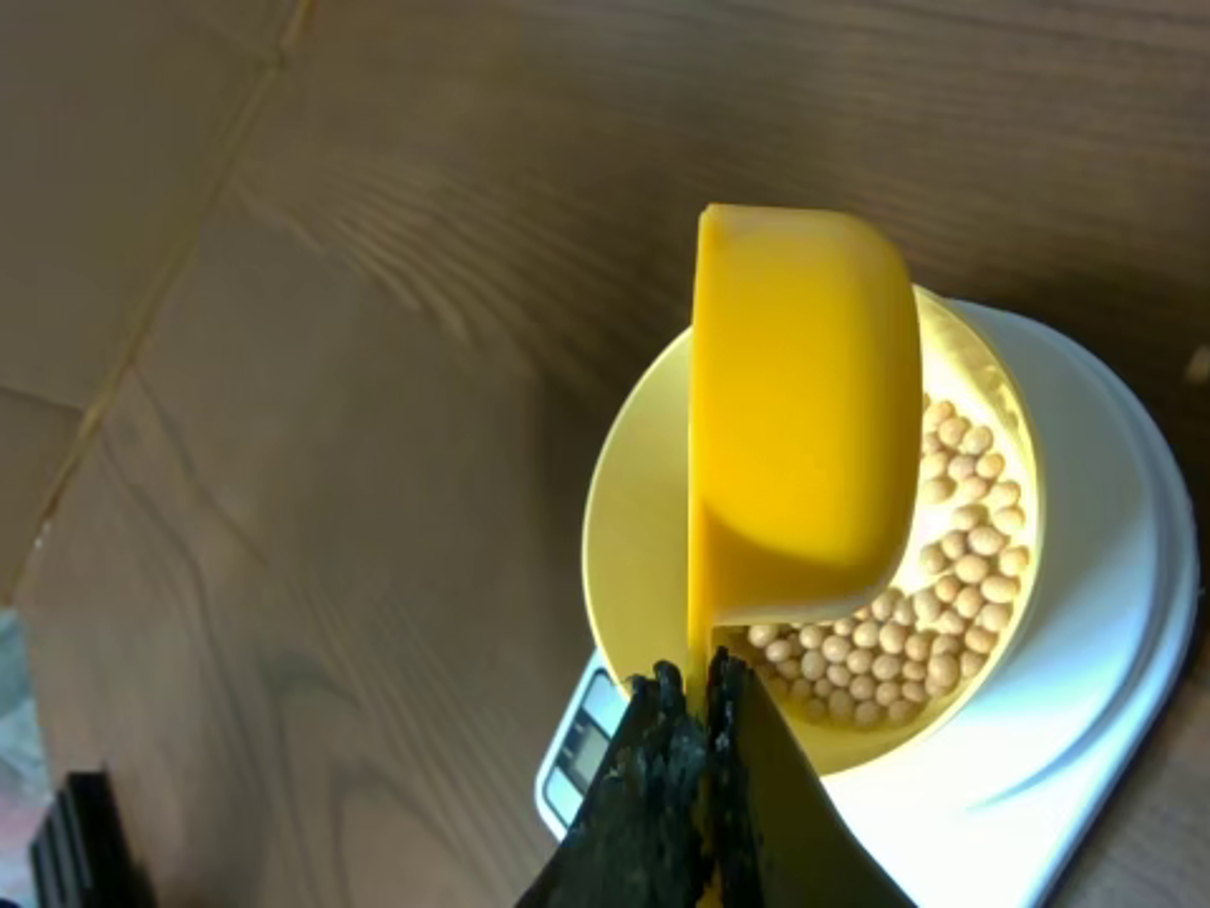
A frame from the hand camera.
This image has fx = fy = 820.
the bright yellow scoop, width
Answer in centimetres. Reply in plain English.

Roughly 2.8 centimetres.

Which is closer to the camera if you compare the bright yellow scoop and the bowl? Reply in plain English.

The bright yellow scoop is the nearer one.

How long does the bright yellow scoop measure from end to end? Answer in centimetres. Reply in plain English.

Best guess, 5.4 centimetres.

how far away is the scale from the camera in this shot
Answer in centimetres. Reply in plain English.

The depth is 18.7 centimetres.

